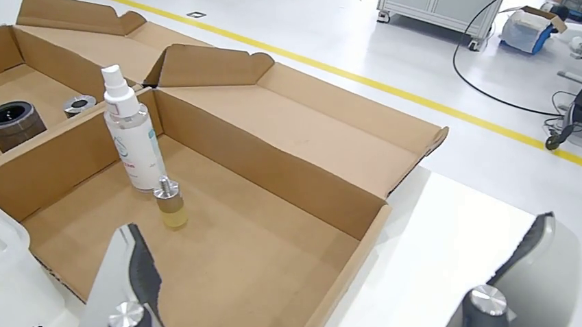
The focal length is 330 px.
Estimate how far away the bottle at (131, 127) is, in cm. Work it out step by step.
Actual size ≈ 4.1 cm
Edge pixels: (111, 135), (150, 120)
Size in pixels = √((150 − 111)² + (135 − 120)²) = 42 px
Distance = focal length × actual size / size in pixels = 330 × 4.1 / 42 = 32.2 cm
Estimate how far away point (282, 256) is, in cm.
34.2
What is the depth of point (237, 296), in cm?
30.7
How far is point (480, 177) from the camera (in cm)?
149.5
